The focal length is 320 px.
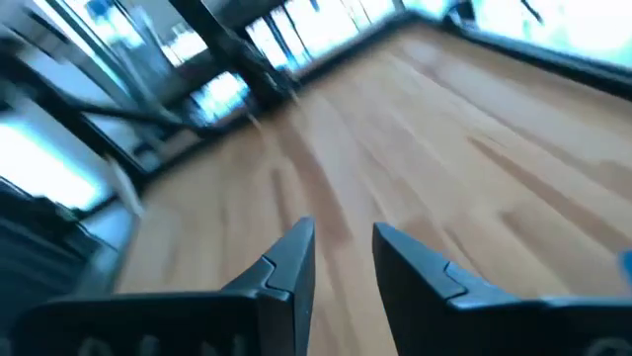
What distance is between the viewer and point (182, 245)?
0.53 meters

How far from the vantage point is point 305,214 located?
44.3 cm

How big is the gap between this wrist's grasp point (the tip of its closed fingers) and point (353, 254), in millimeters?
259

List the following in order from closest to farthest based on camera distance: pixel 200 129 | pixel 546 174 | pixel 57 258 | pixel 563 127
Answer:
1. pixel 546 174
2. pixel 563 127
3. pixel 200 129
4. pixel 57 258

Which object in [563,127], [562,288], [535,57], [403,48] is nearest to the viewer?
[562,288]

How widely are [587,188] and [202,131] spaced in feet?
2.28

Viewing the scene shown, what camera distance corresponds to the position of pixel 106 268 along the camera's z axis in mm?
601

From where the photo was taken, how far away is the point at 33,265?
2.07 meters

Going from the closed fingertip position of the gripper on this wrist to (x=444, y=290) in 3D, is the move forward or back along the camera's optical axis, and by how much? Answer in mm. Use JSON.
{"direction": "back", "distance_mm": 46}

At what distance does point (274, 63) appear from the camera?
72.6 cm

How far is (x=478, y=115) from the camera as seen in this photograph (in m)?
0.42

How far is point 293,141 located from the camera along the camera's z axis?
1.963 feet

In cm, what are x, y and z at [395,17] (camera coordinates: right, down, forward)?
(16.7, -36.7, 72.7)

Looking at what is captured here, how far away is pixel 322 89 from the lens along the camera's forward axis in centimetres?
69.6

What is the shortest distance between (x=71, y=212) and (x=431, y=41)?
36.28 inches

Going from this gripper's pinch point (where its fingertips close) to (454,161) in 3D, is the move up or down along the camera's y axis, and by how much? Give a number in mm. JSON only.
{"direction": "up", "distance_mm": 38}

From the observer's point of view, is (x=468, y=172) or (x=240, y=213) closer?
(x=468, y=172)

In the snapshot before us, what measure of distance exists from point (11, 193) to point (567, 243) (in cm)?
98.4

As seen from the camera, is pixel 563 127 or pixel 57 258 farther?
pixel 57 258

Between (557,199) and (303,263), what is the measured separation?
31.2 centimetres

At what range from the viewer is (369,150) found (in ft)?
1.55

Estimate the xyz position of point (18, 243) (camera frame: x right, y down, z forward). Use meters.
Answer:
(-2.000, 0.431, 2.083)

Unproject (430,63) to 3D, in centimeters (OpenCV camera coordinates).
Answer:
(19.0, -20.1, 56.2)

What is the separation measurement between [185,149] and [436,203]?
0.63 meters

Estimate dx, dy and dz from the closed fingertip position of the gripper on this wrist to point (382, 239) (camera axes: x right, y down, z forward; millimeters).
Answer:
(7, 0, -15)

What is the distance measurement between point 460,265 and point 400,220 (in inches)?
3.34

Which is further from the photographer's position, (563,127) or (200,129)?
(200,129)
